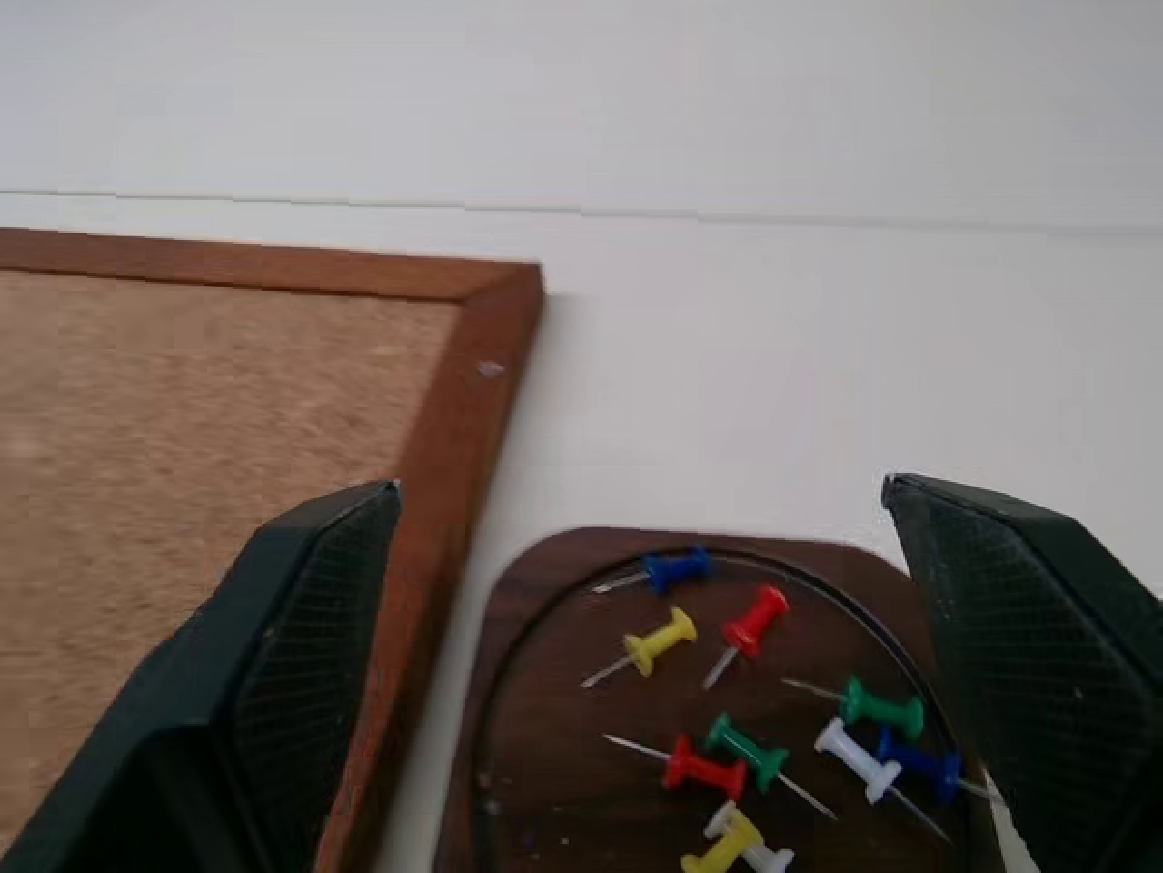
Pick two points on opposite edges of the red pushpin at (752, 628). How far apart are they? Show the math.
True size ≈ 2.1 cm
Edges: (714, 665), (784, 598)
Size in pixels = √((784 - 714)² + (665 - 598)²) = 97 px
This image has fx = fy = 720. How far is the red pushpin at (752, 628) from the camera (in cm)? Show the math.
Distance = focal length × true size / size in pixels = 720 × 2.1 / 97 = 15.6 cm
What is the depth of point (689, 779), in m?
0.132
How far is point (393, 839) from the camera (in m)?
0.126
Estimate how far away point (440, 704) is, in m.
0.141
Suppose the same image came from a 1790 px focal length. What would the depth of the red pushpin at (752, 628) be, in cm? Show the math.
Distance = focal length × true size / size in pixels = 1790 × 2.1 / 97 = 38.8 cm
